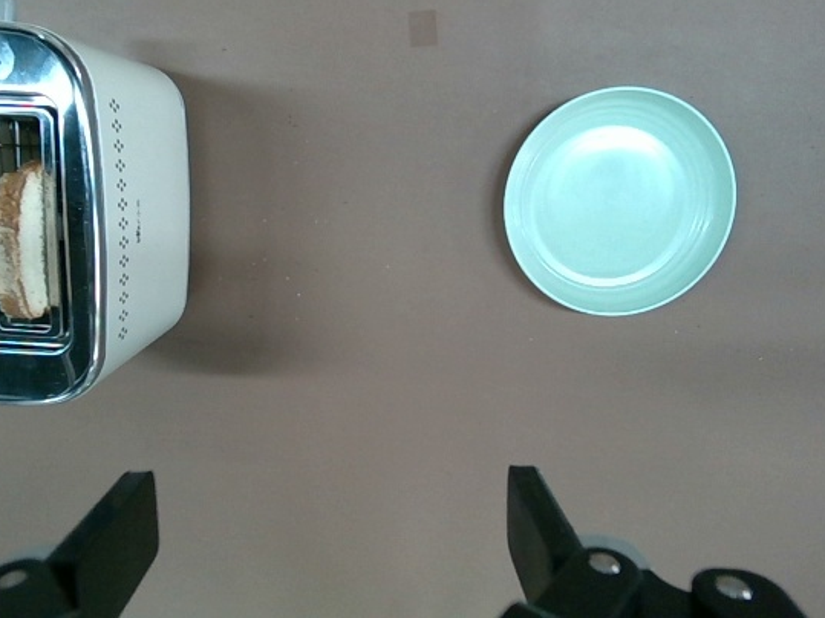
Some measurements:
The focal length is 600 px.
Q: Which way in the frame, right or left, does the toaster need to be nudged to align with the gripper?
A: right
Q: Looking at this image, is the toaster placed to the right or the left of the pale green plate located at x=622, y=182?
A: left
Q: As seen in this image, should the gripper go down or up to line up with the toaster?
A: up
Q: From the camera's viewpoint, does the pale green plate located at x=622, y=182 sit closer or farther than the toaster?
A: farther
